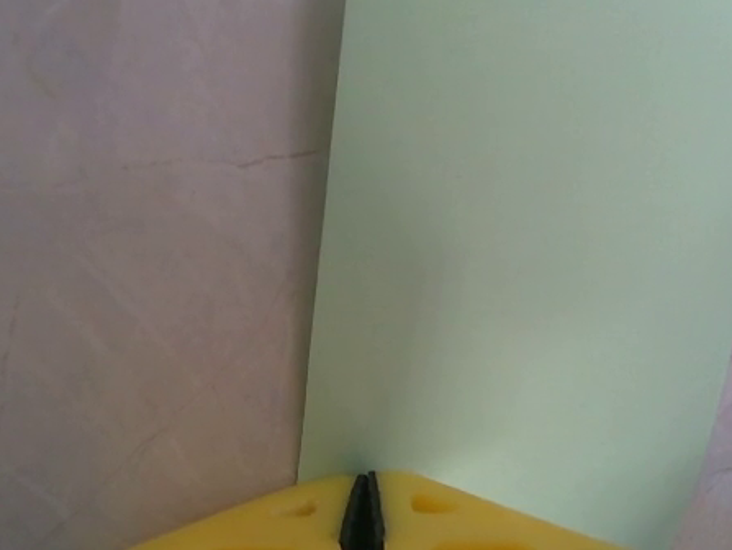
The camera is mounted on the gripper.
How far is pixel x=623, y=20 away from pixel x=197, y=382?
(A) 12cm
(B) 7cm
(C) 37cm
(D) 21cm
(B) 7cm
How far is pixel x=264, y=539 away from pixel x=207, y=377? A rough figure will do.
2cm.
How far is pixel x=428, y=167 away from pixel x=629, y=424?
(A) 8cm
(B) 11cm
(A) 8cm
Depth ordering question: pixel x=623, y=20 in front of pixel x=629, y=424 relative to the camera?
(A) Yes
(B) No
(A) Yes
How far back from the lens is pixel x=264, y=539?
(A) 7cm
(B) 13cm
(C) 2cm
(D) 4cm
(A) 7cm
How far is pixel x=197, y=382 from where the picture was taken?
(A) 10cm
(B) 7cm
(B) 7cm
